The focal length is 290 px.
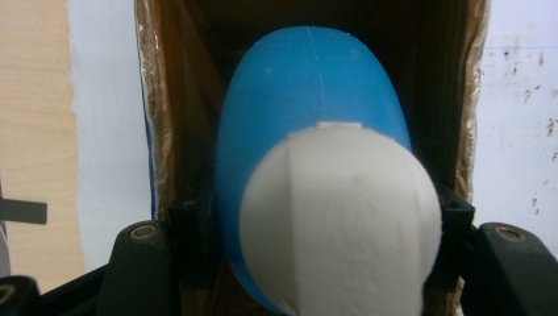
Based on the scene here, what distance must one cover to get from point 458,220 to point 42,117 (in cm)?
32.5

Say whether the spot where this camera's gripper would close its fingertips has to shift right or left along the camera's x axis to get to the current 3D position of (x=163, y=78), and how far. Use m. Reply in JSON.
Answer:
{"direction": "left", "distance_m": 0.045}

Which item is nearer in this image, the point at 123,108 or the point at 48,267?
the point at 123,108

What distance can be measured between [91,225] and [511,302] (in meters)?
0.31

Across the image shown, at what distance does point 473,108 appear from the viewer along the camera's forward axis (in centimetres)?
8.5

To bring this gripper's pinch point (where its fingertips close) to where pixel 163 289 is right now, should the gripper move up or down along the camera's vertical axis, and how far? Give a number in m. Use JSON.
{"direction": "down", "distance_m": 0.017}

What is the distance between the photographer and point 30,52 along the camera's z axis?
9.90 inches

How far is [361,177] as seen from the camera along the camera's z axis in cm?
5.5

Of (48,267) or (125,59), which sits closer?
(125,59)

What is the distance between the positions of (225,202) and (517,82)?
0.964 feet

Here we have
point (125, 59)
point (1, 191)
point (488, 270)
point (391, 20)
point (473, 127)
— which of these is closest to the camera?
point (488, 270)

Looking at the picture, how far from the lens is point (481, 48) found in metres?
0.08

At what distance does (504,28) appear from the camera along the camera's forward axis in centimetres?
24.3

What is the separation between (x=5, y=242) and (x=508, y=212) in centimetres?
47.9

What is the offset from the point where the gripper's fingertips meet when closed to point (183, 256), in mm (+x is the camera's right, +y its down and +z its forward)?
(-34, 17, -41)

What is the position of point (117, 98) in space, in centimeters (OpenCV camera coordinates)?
(-14.2, -5.3, 25.0)

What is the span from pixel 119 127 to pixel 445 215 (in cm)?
26.3

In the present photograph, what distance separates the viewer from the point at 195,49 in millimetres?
124

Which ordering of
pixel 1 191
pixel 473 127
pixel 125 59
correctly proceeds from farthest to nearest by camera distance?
pixel 1 191, pixel 125 59, pixel 473 127

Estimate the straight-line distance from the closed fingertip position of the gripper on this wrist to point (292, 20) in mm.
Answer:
98

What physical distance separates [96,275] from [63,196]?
258 mm

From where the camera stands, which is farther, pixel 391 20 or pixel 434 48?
pixel 391 20

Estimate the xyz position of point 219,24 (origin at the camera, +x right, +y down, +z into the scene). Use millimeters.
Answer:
(-34, -76, 161)

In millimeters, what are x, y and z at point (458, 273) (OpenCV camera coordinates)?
(47, 30, 74)

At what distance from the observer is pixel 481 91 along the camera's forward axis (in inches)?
9.81

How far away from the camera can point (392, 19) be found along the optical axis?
0.428 ft

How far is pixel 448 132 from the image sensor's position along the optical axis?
0.09 metres
